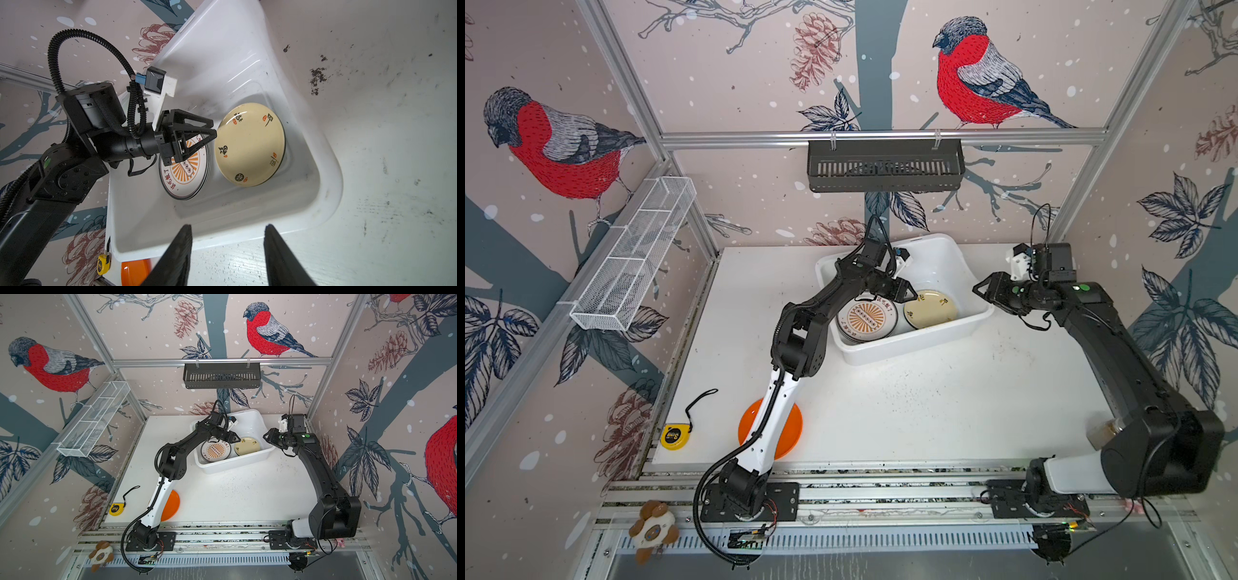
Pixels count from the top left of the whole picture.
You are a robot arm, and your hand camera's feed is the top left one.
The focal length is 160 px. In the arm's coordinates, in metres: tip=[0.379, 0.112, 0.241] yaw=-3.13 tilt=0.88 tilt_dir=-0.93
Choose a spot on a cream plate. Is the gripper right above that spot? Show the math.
Cream plate: pixel (249, 146)
Spot straight below the gripper: (303, 194)
Offset right in the picture ≈ -0.087 m
Offset up in the picture ≈ 0.085 m
Picture right, in the arm's axes = (cos(yaw), sin(yaw)) = (cos(-3.13), sin(-3.13)) = (-1.000, -0.012)
Picture up, in the arm's axes = (-sin(yaw), cos(yaw)) = (0.012, -1.000)
Move = offset right × picture right + offset up × picture up = -0.087 × (-1.000, -0.012) + 0.085 × (0.012, -1.000) = (0.088, -0.084) m
New position = tip + move = (0.379, 0.112) + (0.088, -0.084) = (0.467, 0.028) m
Length of the move = √(0.088² + (-0.084)²) = 0.122 m
Lined up (within 0.02 m)? 0.122 ≥ 0.02, so no
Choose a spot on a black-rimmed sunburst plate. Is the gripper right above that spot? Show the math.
Black-rimmed sunburst plate: pixel (183, 173)
Spot straight below the gripper: (303, 194)
Offset right in the picture ≈ -0.274 m
Offset up in the picture ≈ 0.037 m
Picture right, in the arm's axes = (cos(yaw), sin(yaw)) = (cos(-3.13), sin(-3.13)) = (-1.000, -0.012)
Picture up, in the arm's axes = (-sin(yaw), cos(yaw)) = (0.012, -1.000)
Move = offset right × picture right + offset up × picture up = -0.274 × (-1.000, -0.012) + 0.037 × (0.012, -1.000) = (0.274, -0.034) m
New position = tip + move = (0.379, 0.112) + (0.274, -0.034) = (0.653, 0.078) m
Length of the move = √(0.274² + (-0.034)²) = 0.276 m
Lined up (within 0.02 m)? 0.276 ≥ 0.02, so no
